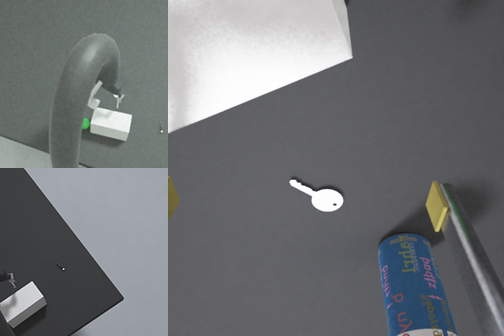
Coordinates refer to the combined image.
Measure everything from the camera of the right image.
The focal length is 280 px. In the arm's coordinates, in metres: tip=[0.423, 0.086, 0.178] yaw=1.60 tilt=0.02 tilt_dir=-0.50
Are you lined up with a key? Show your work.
Key: at (321, 195)
Where the gripper would land: (316, 90)
Offset right in the image ≈ 0.002 m
Offset up in the image ≈ -0.094 m
Image right, in the arm's axes = (cos(yaw), sin(yaw)) = (cos(1.60), sin(1.60)) = (-0.029, 1.000)
Image up, in the arm's axes = (-sin(yaw), cos(yaw)) = (-1.000, -0.029)
Move = offset right × image right + offset up × image up = 0.002 × (-0.029, 1.000) + (-0.094) × (-1.000, -0.029) = (0.094, 0.005) m
Target = tip + move = (0.423, 0.086) + (0.094, 0.005) = (0.517, 0.091) m
Length of the move = √(0.094² + 0.005²) = 0.094 m
Lined up (within 0.02 m)? 0.094 ≥ 0.02, so no
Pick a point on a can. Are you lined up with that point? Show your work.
Can: at (413, 288)
Where the gripper would land: (316, 90)
Offset right in the image ≈ 0.079 m
Offset up in the image ≈ -0.141 m
Image right, in the arm's axes = (cos(yaw), sin(yaw)) = (cos(1.60), sin(1.60)) = (-0.029, 1.000)
Image up, in the arm's axes = (-sin(yaw), cos(yaw)) = (-1.000, -0.029)
Move = offset right × image right + offset up × image up = 0.079 × (-0.029, 1.000) + (-0.141) × (-1.000, -0.029) = (0.139, 0.083) m
Target = tip + move = (0.423, 0.086) + (0.139, 0.083) = (0.562, 0.169) m
Length of the move = √(0.139² + 0.083²) = 0.162 m
Lined up (within 0.02 m)? 0.162 ≥ 0.02, so no
